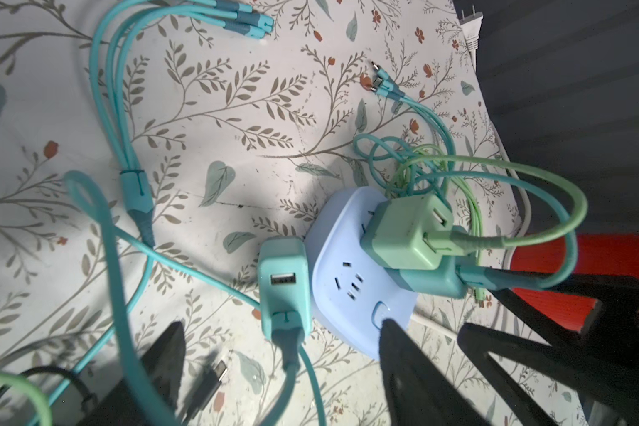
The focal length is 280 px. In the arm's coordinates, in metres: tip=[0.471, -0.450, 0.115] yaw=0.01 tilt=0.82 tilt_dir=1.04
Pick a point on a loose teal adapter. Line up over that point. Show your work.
Loose teal adapter: pixel (283, 281)
Spot straight below the gripper: (205, 294)
Error right in the image: about 0.025 m
Error up in the image: about 0.011 m
Image right, in the arm's axes = (cos(yaw), sin(yaw)) = (cos(0.01), sin(0.01)) = (1.000, 0.010)
Image up, in the arm's axes = (-sin(yaw), cos(yaw)) = (-0.010, 1.000)
Move = error right * image right + error up * image up = 0.025 * (1.000, 0.010) + 0.011 * (-0.010, 1.000) = (0.025, 0.011) m
Goal = tip + move = (0.471, -0.450) + (0.025, 0.011) = (0.496, -0.439) m
Length of the move = sqrt(0.025^2 + 0.011^2) = 0.027 m
Lined up before moving (within 0.02 m)? 0.027 >= 0.02, so no
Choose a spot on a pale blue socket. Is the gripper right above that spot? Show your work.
Pale blue socket: pixel (340, 260)
Spot straight below the gripper: (205, 294)
Error right in the image: about 0.081 m
Error up in the image: about 0.017 m
Image right, in the arm's axes = (cos(yaw), sin(yaw)) = (cos(0.01), sin(0.01)) = (1.000, 0.010)
Image up, in the arm's axes = (-sin(yaw), cos(yaw)) = (-0.010, 1.000)
Move = error right * image right + error up * image up = 0.081 * (1.000, 0.010) + 0.017 * (-0.010, 1.000) = (0.081, 0.018) m
Goal = tip + move = (0.471, -0.450) + (0.081, 0.018) = (0.552, -0.432) m
Length of the move = sqrt(0.081^2 + 0.018^2) = 0.083 m
Lined up (within 0.02 m)? 0.083 >= 0.02, so no
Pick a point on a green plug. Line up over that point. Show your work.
Green plug: pixel (405, 234)
Spot straight below the gripper: (205, 294)
Error right in the image: about 0.098 m
Error up in the image: about 0.033 m
Image right, in the arm's axes = (cos(yaw), sin(yaw)) = (cos(0.01), sin(0.01)) = (1.000, 0.010)
Image up, in the arm's axes = (-sin(yaw), cos(yaw)) = (-0.010, 1.000)
Move = error right * image right + error up * image up = 0.098 * (1.000, 0.010) + 0.033 * (-0.010, 1.000) = (0.098, 0.034) m
Goal = tip + move = (0.471, -0.450) + (0.098, 0.034) = (0.569, -0.416) m
Length of the move = sqrt(0.098^2 + 0.034^2) = 0.104 m
Lined up before moving (within 0.02 m)? 0.104 >= 0.02, so no
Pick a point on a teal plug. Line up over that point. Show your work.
Teal plug: pixel (428, 281)
Spot straight below the gripper: (205, 294)
Error right in the image: about 0.124 m
Error up in the image: about 0.006 m
Image right, in the arm's axes = (cos(yaw), sin(yaw)) = (cos(0.01), sin(0.01)) = (1.000, 0.010)
Image up, in the arm's axes = (-sin(yaw), cos(yaw)) = (-0.010, 1.000)
Move = error right * image right + error up * image up = 0.124 * (1.000, 0.010) + 0.006 * (-0.010, 1.000) = (0.124, 0.007) m
Goal = tip + move = (0.471, -0.450) + (0.124, 0.007) = (0.595, -0.443) m
Length of the move = sqrt(0.124^2 + 0.007^2) = 0.124 m
Lined up before moving (within 0.02 m)? 0.124 >= 0.02, so no
